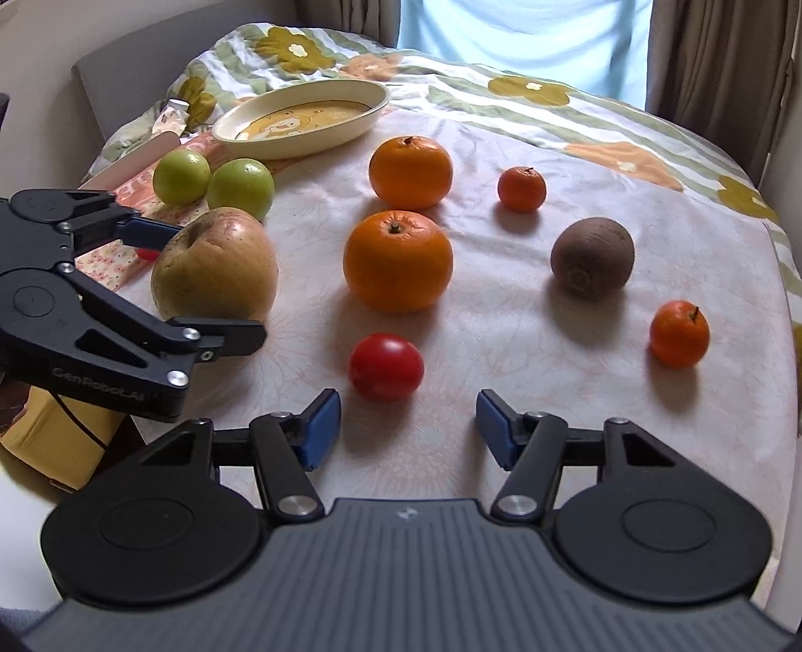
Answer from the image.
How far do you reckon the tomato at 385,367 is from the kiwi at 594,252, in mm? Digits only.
131

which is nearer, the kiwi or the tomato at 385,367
tomato

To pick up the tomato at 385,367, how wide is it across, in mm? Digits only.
33

